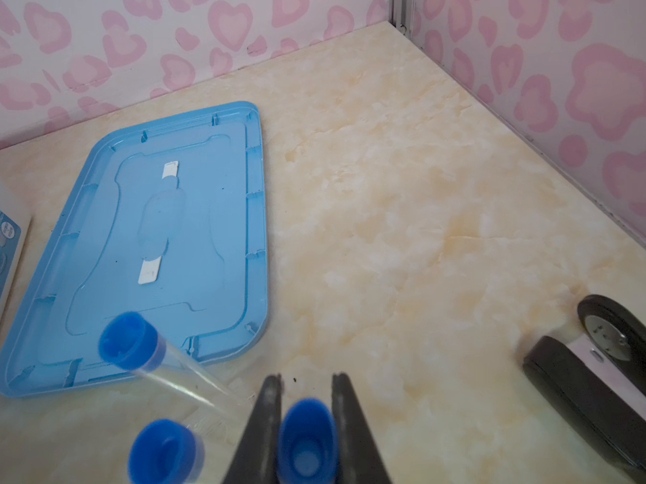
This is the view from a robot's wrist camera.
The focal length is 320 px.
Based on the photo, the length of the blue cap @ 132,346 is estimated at 0.9in.
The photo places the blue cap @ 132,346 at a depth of 4.1in.
